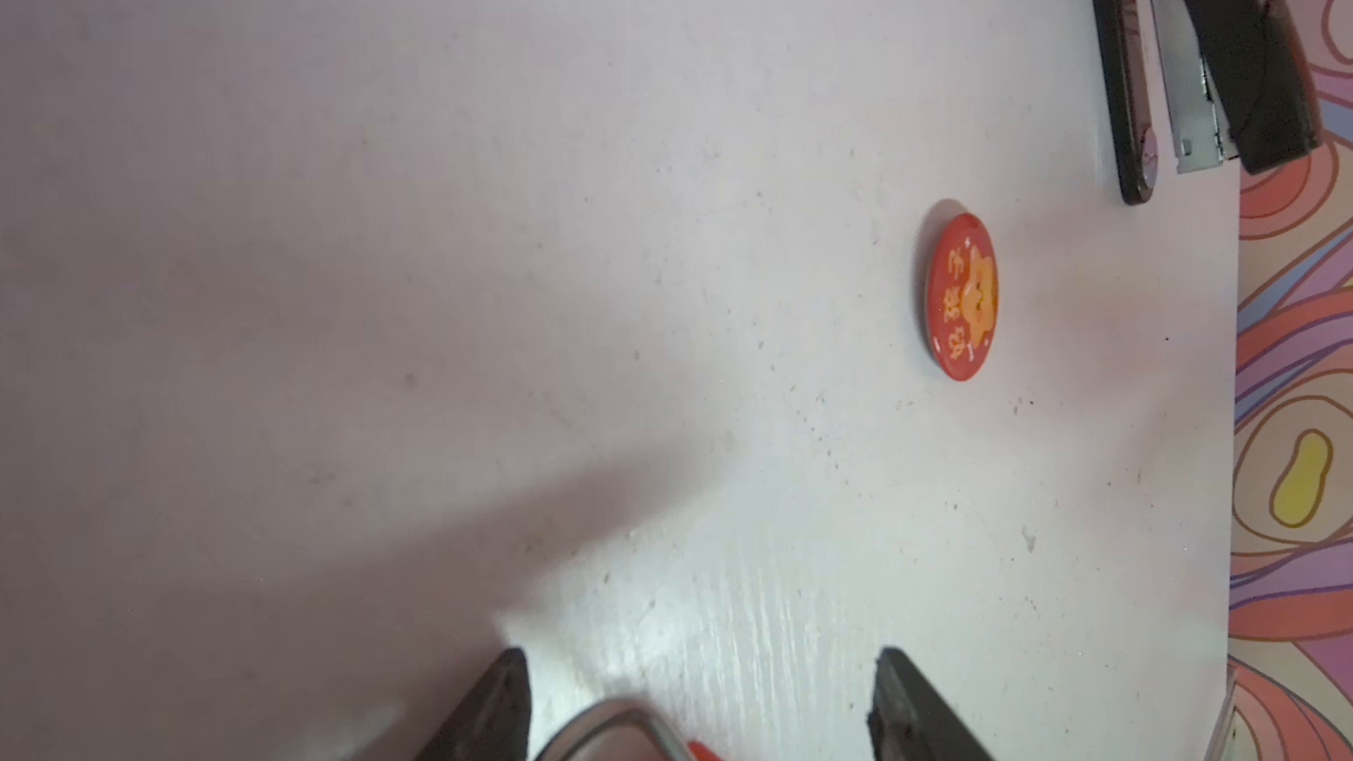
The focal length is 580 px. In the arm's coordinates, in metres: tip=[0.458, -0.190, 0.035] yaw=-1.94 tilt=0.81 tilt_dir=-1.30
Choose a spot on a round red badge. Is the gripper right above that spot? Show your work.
Round red badge: at (964, 260)
Spot straight below the gripper: (620, 641)
Offset right in the image ≈ 0.118 m
Offset up in the image ≈ 0.078 m
Image right, in the arm's axes = (cos(yaw), sin(yaw)) = (cos(-1.94), sin(-1.94)) = (-0.361, -0.933)
Image up, in the arm's axes = (-sin(yaw), cos(yaw)) = (0.933, -0.361)
Move = offset right · image right + offset up · image up = 0.118 · (-0.361, -0.933) + 0.078 · (0.933, -0.361) = (0.030, -0.138) m
Goal = tip + move = (0.458, -0.190) + (0.030, -0.138) = (0.488, -0.328) m
Distance to move = √(0.030² + (-0.138)²) = 0.141 m
Lined up (within 0.02 m)? 0.141 ≥ 0.02, so no
